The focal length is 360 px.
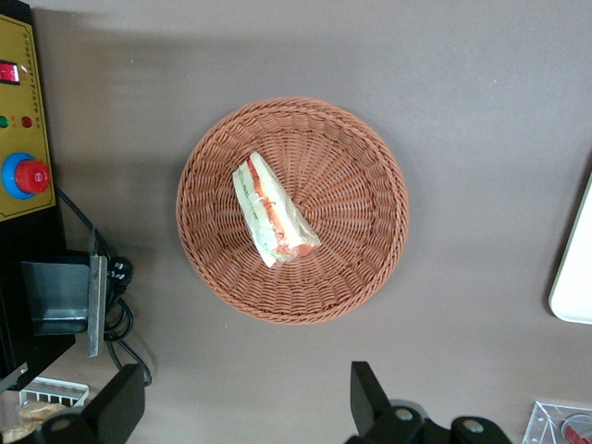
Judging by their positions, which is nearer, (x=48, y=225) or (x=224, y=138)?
(x=224, y=138)

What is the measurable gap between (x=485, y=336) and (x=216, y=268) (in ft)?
1.341

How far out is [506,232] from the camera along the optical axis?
492 millimetres

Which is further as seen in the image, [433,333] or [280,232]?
[433,333]

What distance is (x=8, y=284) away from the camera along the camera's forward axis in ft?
1.451

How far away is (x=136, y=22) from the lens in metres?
0.456

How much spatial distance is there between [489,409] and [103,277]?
615 mm

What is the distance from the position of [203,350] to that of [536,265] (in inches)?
20.24

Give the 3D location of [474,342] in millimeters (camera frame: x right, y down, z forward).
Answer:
(266, 175, 539)

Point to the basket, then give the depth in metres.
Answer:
[370,166], 0.455 metres

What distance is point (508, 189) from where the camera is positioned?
18.77 inches

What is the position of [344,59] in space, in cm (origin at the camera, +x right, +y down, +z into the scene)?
(5.8, -21.0, 45.0)

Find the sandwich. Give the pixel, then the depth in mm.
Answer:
[273,213], 405 mm

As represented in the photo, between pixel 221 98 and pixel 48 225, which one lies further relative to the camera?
pixel 48 225

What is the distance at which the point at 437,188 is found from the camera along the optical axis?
48.3 centimetres

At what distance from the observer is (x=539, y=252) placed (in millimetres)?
496

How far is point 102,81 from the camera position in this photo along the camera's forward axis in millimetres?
477

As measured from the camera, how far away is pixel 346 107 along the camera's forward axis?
46.4 cm
